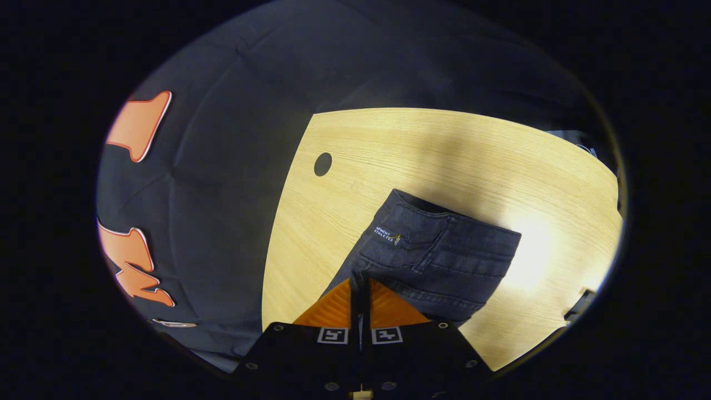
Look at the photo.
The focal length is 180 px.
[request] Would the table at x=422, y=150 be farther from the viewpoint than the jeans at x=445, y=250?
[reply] yes
